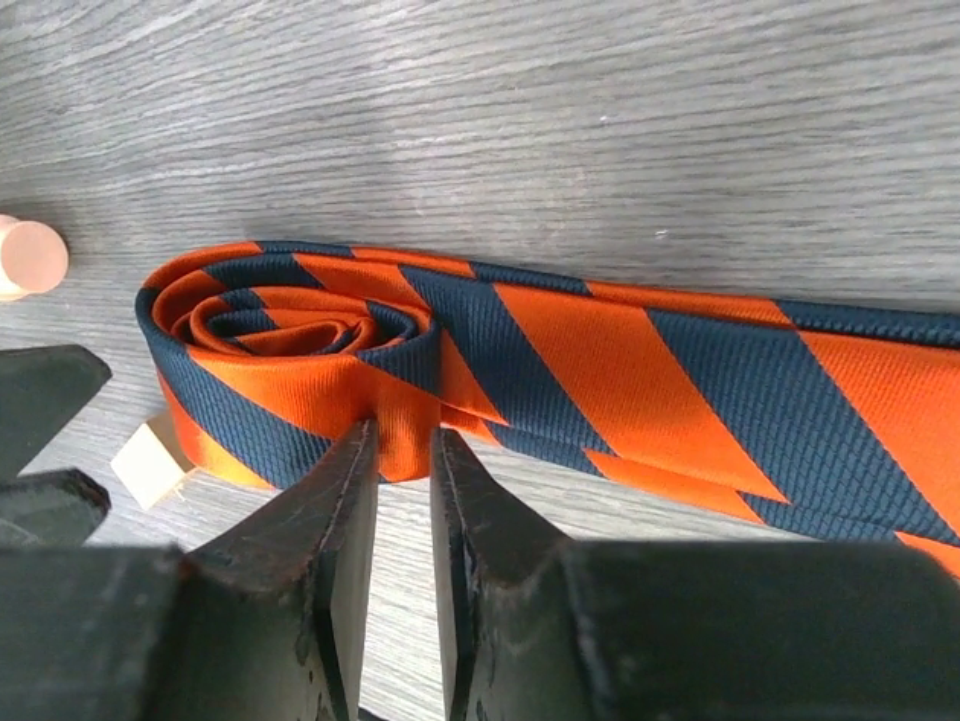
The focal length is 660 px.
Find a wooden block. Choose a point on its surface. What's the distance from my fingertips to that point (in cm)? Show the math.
Where the fingertips would meet: at (400, 442), depth ~ 14.9 cm
Wooden block: at (151, 465), depth ~ 25.4 cm
Forward = object depth - fingertip depth = 25.4 - 14.9 = 10.5 cm
Right of the fingertips ~ -9.8 cm
Down from the fingertips ~ 2.1 cm
Straight-line distance = sqrt(forward**2 + right**2 + down**2) = sqrt(10.5**2 + (-9.8)**2 + 2.1**2) = 14.5 cm
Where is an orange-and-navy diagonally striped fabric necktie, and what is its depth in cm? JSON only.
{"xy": [829, 419], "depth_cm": 11.2}
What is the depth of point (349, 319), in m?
0.15
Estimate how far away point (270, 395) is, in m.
0.14
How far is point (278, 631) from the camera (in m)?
0.05
